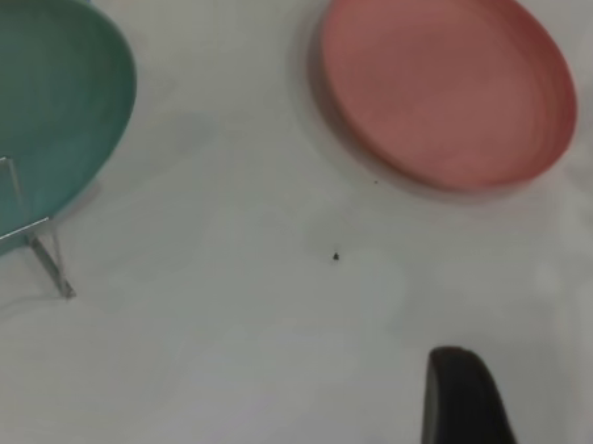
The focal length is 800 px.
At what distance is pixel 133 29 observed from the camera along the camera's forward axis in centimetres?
54.4

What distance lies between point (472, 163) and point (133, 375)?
0.285 meters

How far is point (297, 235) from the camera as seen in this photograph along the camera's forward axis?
50.9 cm

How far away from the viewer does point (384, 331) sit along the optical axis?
19.55 inches

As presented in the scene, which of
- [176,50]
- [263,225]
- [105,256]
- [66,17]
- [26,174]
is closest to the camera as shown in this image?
[66,17]

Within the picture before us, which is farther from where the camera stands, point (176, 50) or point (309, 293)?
point (176, 50)

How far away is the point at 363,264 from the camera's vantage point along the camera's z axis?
51.4cm

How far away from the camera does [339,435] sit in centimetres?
45.7

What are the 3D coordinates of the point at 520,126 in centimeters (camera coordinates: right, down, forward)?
(16.7, -7.2, 60.8)

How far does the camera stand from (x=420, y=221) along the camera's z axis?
0.544 m

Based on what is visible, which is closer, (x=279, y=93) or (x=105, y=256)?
(x=105, y=256)

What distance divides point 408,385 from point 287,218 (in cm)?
12.7

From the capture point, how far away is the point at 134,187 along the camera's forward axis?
489mm

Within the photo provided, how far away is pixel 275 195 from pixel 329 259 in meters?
0.054

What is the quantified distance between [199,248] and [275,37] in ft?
0.599

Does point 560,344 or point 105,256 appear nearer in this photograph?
point 105,256

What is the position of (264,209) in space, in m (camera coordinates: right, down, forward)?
(-0.020, -0.008, 0.511)

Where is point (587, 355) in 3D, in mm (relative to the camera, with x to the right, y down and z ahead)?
(191, 88, 537)

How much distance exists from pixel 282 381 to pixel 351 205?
5.22 inches

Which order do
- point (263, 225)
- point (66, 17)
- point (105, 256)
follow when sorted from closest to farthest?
1. point (66, 17)
2. point (105, 256)
3. point (263, 225)

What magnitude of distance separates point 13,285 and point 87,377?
0.214 ft

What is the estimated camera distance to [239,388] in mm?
452

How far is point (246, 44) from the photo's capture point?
568 millimetres
